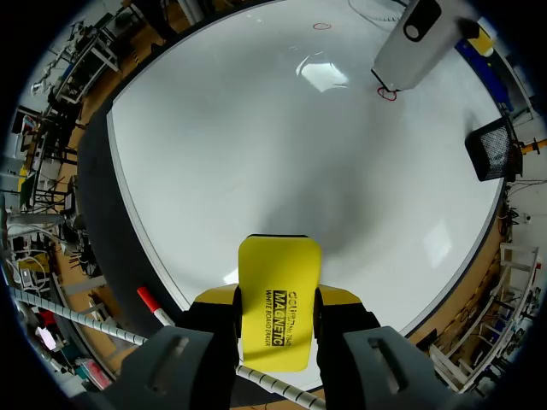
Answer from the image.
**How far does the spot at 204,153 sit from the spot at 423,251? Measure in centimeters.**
26.3 centimeters

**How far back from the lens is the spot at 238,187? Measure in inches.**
6.5 inches

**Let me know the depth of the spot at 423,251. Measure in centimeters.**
15.1 centimeters

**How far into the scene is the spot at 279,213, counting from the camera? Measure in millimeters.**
162 millimeters

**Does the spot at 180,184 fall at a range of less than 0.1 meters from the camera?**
nope

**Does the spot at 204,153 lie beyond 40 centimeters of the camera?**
nope

